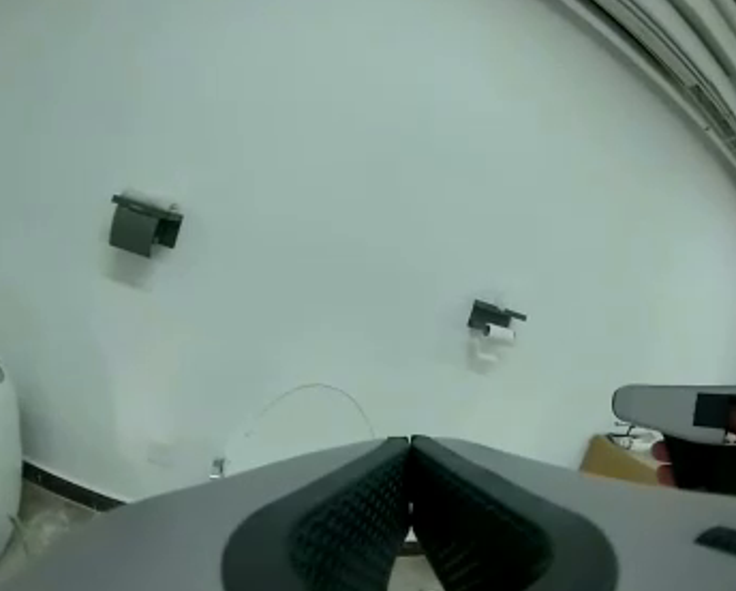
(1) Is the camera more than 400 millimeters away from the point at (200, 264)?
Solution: yep
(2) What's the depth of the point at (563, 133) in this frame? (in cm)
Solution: 103.6 centimeters
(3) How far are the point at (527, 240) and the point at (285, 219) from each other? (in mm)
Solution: 826 millimeters
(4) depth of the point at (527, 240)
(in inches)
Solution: 41.9 inches
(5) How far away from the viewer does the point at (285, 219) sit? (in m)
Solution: 0.911 meters
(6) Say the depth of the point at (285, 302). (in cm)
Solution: 94.6 centimeters
